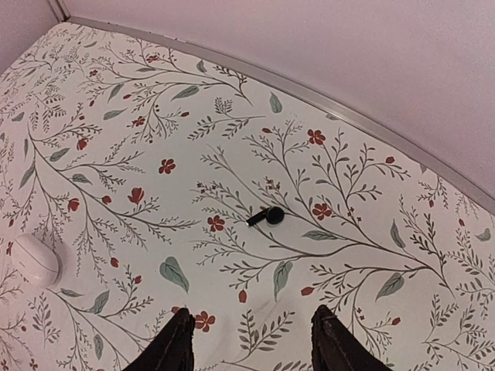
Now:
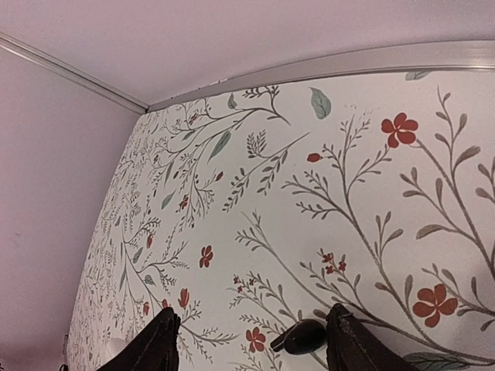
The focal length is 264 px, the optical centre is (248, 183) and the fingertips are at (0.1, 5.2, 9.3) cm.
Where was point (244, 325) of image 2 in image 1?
[206, 214]
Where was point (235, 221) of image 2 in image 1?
[200, 148]
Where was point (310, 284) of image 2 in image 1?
[258, 193]
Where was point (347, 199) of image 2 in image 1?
[283, 157]
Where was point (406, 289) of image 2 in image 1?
[309, 202]
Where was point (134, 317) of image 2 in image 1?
[51, 213]
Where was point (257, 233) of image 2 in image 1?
[220, 159]
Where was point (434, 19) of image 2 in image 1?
[352, 98]
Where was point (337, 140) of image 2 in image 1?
[282, 127]
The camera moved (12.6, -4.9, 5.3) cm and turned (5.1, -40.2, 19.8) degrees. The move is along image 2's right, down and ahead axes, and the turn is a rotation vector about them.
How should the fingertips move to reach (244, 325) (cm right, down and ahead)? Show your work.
Match in image 1: (206, 214)
Lens distortion: significant, but it mostly cancels in the depth
With the camera's turn undone = (206, 214) rotated by (-5.1, 40.2, -19.8) degrees = (426, 224)
Disparity in x = 426 − 244 = 182 px
Pixels from centre = 426 − 248 = 178 px
Depth = (focal length × move right − pixels from centre × move ahead) / disparity = (264 × 12.6 − 178 × 5.3) / 182 = (3326.4 − 943.4) / 182 = 2383 / 182 = 13.1 cm
Right of the camera ≈ -0.2 cm
Down from the camera ≈ 7.8 cm
Offset = (right, down, depth) − fingertips = (-0.2, 7.8, 13.1) − (0.1, 5.2, 9.3) = (-0.3, 2.6, 3.8) cm
Between the fingers? no
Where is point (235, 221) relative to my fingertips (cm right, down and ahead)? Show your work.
Match in image 1: (200, 148)
Lens distortion: small
With the camera's turn undone = (200, 148) rotated by (-5.1, 40.2, -19.8) degrees = (389, 154)
Disparity in x = 389 − 235 = 154 px
Pixels from centre = 389 − 248 = 141 px
Depth = (focal length × move right − pixels from centre × move ahead) / disparity = (264 × 12.6 − 141 × 5.3) / 154 = (3326.4 − 747.3) / 154 = 2579.1 / 154 = 16.7 cm
Right of the camera = (x − centre x) × depth / focal length = (235 − 248) × 16.7 / 264 = -0.8 cm
Down from the camera = (y − centre y) × depth / focal length = (221 − 183) × 16.7 / 264 = 2.4 cm
Offset = (right, down, depth) − fingertips = (-0.8, 2.4, 16.7) − (0.1, 5.2, 9.3) = (-0.9, -2.8, 7.4) cm
Between the fingers? no
